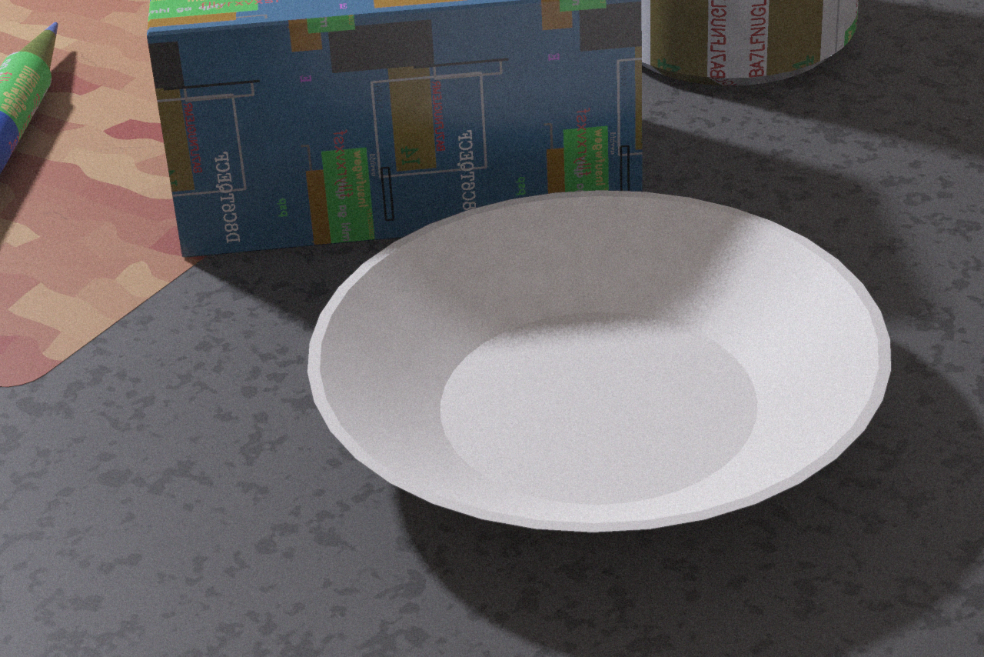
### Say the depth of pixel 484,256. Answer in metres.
0.546 m.

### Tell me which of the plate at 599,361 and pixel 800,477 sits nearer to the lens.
Pixel 800,477.

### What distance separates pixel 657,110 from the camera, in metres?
0.640 m.

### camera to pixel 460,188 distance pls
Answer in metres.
0.576 m.

